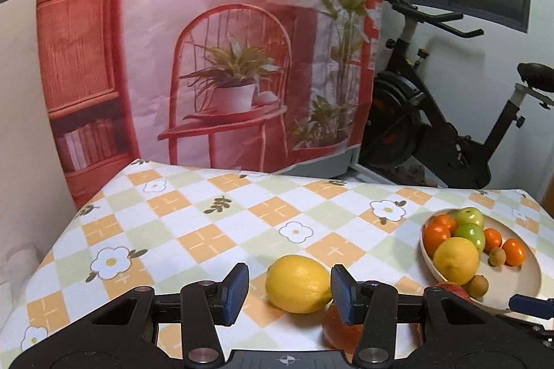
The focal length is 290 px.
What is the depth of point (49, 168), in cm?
53.5
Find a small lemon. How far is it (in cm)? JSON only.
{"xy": [299, 283], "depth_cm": 24.7}
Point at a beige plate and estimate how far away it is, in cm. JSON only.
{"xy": [528, 285], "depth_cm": 27.7}
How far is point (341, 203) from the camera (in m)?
0.440
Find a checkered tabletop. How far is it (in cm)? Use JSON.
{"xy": [201, 227], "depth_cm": 37.1}
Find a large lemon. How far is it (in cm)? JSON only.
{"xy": [456, 260], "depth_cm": 27.1}
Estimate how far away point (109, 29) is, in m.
0.481
